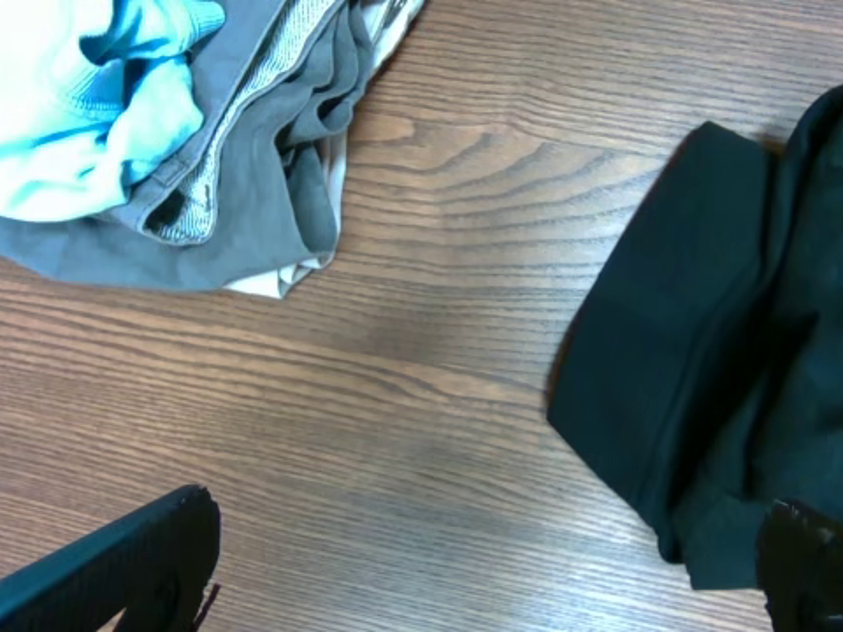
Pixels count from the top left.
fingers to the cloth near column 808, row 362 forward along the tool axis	11.7 centimetres
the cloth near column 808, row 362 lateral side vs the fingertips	Right
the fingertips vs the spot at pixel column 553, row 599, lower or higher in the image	Higher
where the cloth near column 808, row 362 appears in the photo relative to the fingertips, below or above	Above
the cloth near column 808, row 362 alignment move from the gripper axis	12.2 centimetres right and 3.9 centimetres down
